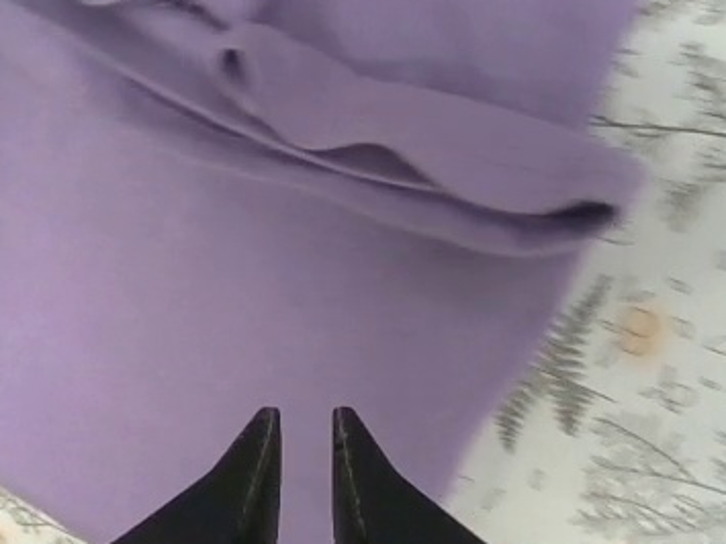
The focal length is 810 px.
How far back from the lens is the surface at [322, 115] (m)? About 0.203 metres.
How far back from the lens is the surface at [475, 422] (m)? About 0.246 metres.
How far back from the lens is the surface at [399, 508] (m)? About 0.095 metres.
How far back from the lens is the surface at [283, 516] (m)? About 0.267 metres.
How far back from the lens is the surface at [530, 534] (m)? About 0.251 metres.
